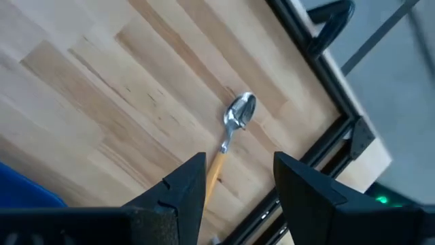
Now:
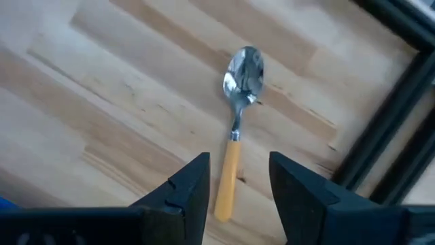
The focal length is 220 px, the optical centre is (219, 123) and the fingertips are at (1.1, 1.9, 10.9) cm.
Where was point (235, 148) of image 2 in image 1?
[221, 158]
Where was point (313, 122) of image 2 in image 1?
[274, 148]
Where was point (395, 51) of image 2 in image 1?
[329, 111]
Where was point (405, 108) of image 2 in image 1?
[327, 149]
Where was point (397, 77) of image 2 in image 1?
[326, 128]
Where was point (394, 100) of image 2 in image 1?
[322, 141]
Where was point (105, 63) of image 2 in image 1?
[137, 76]
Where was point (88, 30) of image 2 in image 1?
[130, 47]
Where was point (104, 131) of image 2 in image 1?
[122, 129]
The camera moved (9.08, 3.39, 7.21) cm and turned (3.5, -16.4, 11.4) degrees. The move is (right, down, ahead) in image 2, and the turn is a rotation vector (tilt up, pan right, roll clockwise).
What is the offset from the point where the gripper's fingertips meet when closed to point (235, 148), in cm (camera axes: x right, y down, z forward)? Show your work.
Match in image 1: (221, 158)
Lens distortion: small
With the camera's turn undone = (221, 158) rotated by (-3.5, 16.4, -11.4) degrees = (295, 166)
Disparity in x = 295 − 235 = 60 px
Pixels from centre = 295 − 219 = 76 px
Depth = (focal length × move right − pixels from centre × move ahead) ÷ disparity = (220 × 9.08 − 76 × 7.21) ÷ 60 = (1997.6 − 547.96) ÷ 60 = 1449.64 ÷ 60 = 24.2 cm
Right of the camera = (x − centre x) × depth ÷ focal length = (235 − 219) × 24.2 ÷ 220 = 1.8 cm
Down from the camera = (y − centre y) × depth ÷ focal length = (148 − 123) × 24.2 ÷ 220 = 2.8 cm
Offset = (right, down, depth) − fingertips = (1.8, 2.8, 24.2) − (1.1, 1.9, 10.9) = (0.7, 0.9, 13.3) cm
Between the fingers? no
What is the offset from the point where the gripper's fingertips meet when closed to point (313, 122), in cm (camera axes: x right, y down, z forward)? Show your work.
Match in image 1: (274, 148)
Lens distortion: small
With the camera's turn undone = (274, 148) rotated by (-3.5, 16.4, -11.4) degrees = (355, 146)
Disparity in x = 355 − 313 = 42 px
Pixels from centre = 355 − 219 = 136 px
Depth = (focal length × move right − pixels from centre × move ahead) ÷ disparity = (220 × 9.08 − 136 × 7.21) ÷ 42 = (1997.6 − 980.56) ÷ 42 = 1017.04 ÷ 42 = 24.2 cm
Right of the camera = (x − centre x) × depth ÷ focal length = (313 − 219) × 24.2 ÷ 220 = 10.3 cm
Down from the camera = (y − centre y) × depth ÷ focal length = (122 − 123) × 24.2 ÷ 220 = -0.1 cm
Offset = (right, down, depth) − fingertips = (10.3, -0.1, 24.2) − (1.1, 1.9, 10.9) = (9.2, -2.0, 13.3) cm
Between the fingers? no
